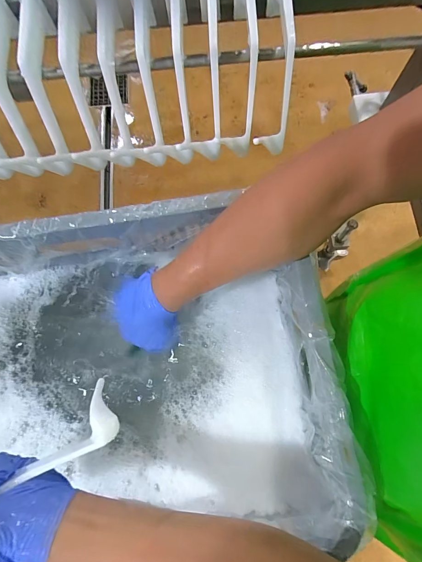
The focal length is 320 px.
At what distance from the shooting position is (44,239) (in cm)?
35.8

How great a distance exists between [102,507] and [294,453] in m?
0.208

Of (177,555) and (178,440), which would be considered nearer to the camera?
(177,555)

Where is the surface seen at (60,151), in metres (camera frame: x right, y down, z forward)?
(-0.179, -0.154, 0.392)

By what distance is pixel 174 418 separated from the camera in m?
0.386

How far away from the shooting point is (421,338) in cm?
23.1

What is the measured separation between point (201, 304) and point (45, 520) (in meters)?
0.254

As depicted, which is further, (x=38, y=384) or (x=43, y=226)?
(x=38, y=384)

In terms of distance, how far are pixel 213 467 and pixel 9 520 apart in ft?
0.664

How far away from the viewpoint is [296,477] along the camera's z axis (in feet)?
1.138

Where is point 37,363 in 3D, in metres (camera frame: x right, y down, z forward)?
(-0.222, 0.107, 0.416)

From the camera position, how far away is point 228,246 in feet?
0.987

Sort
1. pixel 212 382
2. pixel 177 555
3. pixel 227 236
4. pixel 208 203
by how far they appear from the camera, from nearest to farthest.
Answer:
pixel 177 555
pixel 227 236
pixel 208 203
pixel 212 382

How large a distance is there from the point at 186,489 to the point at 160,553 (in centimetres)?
14.6

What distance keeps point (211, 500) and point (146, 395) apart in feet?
0.453

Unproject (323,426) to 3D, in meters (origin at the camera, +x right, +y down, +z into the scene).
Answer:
(0.103, 0.133, 0.286)

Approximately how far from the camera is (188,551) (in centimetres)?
22.3

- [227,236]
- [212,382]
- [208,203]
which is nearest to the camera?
[227,236]

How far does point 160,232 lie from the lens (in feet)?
1.272

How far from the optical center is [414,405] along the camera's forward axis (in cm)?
23.1

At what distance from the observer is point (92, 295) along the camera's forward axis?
0.451m

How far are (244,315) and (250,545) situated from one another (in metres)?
0.228

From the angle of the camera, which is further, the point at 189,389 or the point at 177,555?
the point at 189,389
